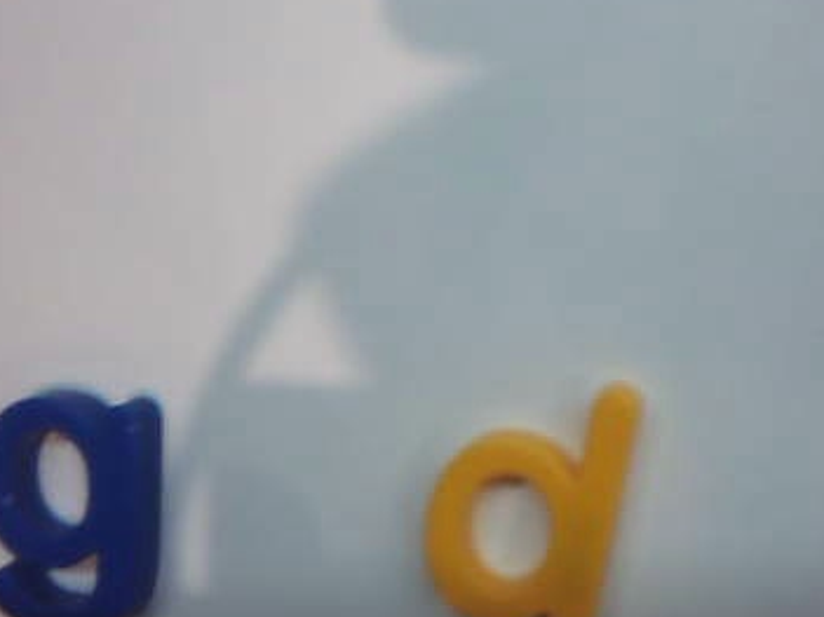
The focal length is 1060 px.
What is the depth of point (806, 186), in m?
0.12
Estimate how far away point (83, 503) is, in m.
0.14
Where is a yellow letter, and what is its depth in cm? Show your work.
Position in the image: (559, 590)
Endpoints: (439, 480), (616, 518)
Size in pixels = √((616 - 439)² + (518 - 480)²) = 181 px
Physical size ≈ 2.2 cm
Depth = focal length · physical size / size in pixels = 1060 · 2.2 / 181 = 12.9 cm
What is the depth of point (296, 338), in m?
0.14
